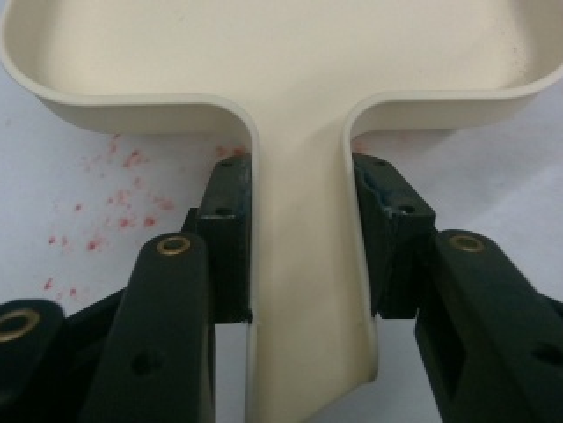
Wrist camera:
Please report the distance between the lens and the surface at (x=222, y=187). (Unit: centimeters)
8.7 cm
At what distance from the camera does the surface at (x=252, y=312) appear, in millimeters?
85 mm
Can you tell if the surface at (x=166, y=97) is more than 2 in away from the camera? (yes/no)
yes
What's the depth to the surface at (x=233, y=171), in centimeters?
9.5 cm
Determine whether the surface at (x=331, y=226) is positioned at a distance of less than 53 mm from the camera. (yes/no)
no
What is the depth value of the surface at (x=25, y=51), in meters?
0.115 m
